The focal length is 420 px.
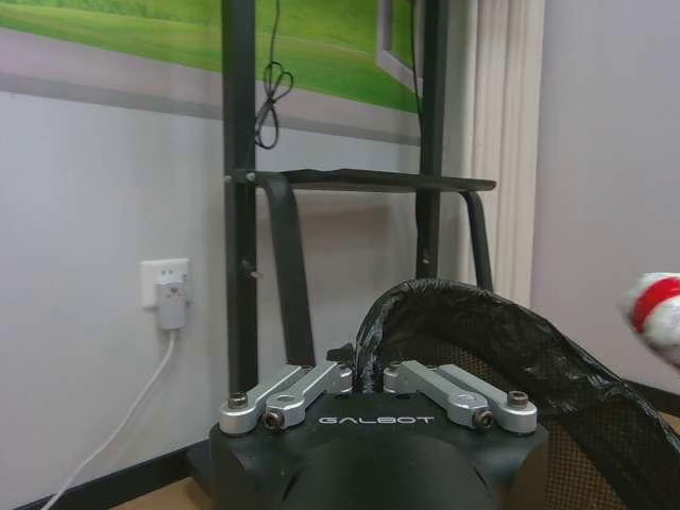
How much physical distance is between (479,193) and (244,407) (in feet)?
3.469

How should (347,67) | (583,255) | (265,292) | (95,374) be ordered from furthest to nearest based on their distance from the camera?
(583,255) > (347,67) > (265,292) > (95,374)

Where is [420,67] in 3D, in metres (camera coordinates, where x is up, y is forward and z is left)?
(0.494, 1.059, -0.199)

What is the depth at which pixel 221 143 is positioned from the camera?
0.796 metres

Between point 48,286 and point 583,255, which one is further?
point 583,255

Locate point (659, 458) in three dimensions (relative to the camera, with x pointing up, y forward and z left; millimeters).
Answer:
(-122, 257, -196)

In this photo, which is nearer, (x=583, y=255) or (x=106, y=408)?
(x=106, y=408)

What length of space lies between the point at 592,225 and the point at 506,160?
32.6 centimetres

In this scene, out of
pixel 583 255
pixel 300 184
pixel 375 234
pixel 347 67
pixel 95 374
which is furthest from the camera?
pixel 583 255

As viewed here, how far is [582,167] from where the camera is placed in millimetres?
1212

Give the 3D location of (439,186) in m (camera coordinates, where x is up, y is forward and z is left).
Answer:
(0.140, 0.781, -0.181)

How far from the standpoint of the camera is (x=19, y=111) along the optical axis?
59.8cm

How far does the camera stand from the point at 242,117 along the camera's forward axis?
2.192ft

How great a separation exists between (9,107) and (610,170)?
4.442 feet

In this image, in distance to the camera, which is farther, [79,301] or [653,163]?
[653,163]

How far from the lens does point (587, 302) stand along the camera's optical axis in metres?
1.246

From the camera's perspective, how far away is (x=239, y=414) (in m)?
0.142

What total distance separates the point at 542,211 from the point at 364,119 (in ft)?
2.209

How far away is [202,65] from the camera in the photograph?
29.67 inches

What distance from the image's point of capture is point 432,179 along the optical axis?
739mm

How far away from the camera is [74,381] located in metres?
0.682

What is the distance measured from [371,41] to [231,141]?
530 millimetres

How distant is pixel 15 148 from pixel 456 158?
909 millimetres
